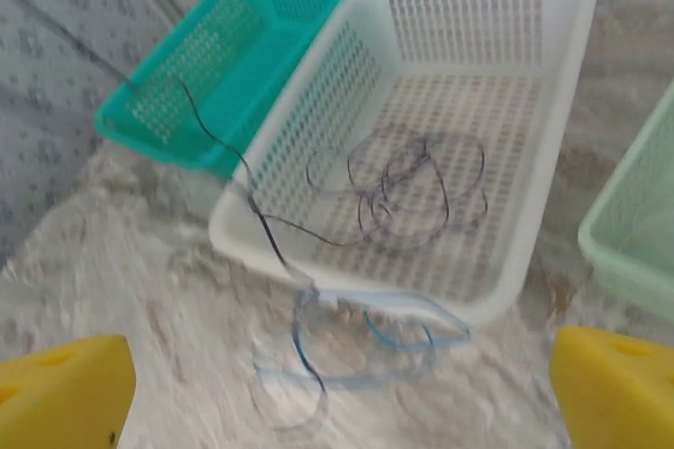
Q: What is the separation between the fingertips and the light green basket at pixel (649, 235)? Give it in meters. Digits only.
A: 0.359
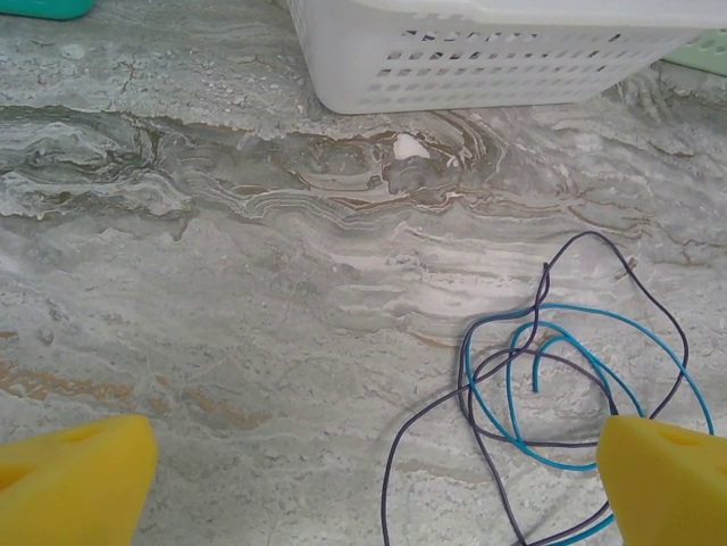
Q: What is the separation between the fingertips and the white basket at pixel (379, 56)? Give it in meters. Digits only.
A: 0.160
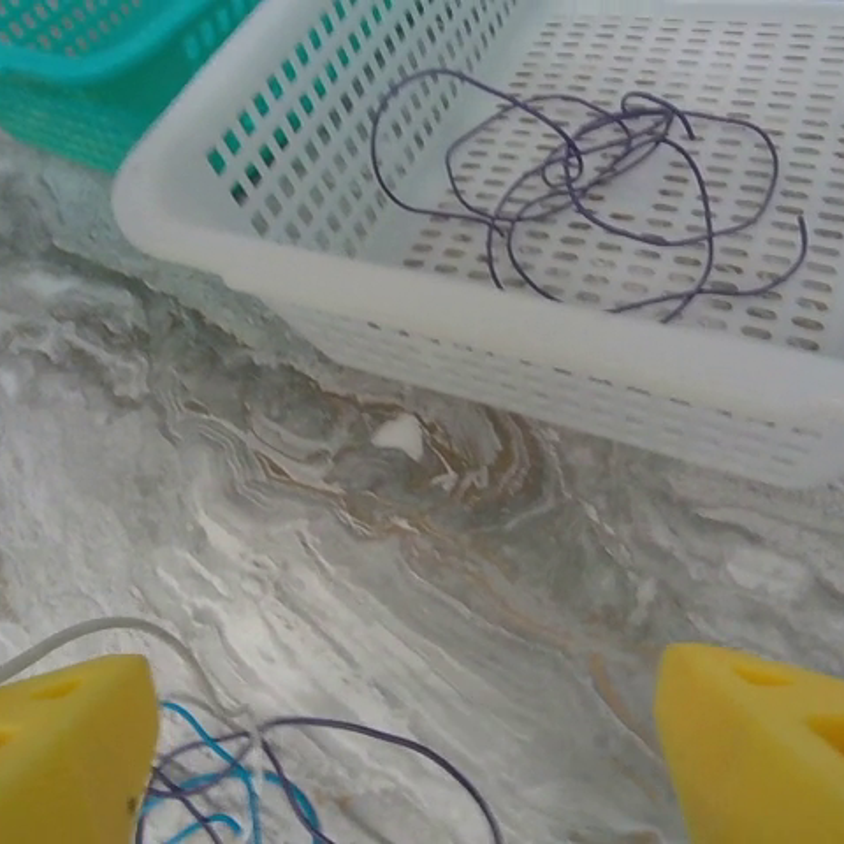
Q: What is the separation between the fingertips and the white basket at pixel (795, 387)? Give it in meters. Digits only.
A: 0.094
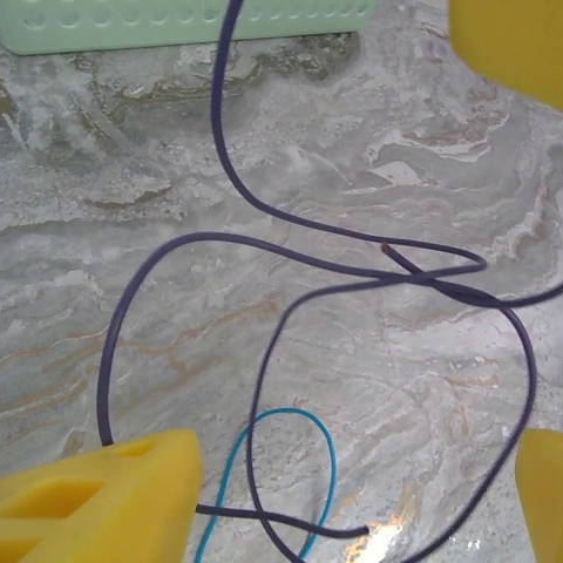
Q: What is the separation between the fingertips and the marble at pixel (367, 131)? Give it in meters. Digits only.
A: 0.256
